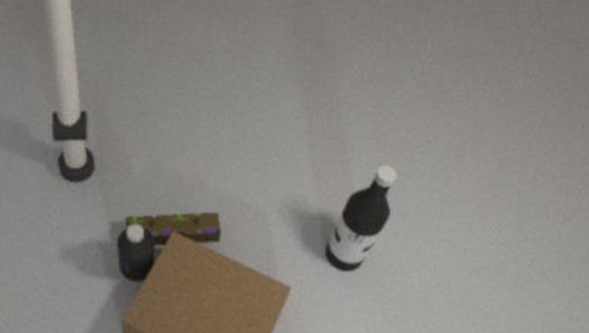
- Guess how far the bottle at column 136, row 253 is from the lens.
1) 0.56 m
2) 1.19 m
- 2) 1.19 m
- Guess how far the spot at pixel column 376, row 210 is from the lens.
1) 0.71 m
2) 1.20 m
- 2) 1.20 m
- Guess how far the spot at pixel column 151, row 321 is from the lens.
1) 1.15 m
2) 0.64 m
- 1) 1.15 m
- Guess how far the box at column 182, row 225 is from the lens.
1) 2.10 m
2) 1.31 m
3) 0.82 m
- 2) 1.31 m
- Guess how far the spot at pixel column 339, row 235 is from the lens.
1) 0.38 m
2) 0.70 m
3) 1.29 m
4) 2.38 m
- 3) 1.29 m
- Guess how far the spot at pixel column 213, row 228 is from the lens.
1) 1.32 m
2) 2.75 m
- 1) 1.32 m
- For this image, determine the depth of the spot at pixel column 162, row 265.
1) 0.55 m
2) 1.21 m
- 2) 1.21 m
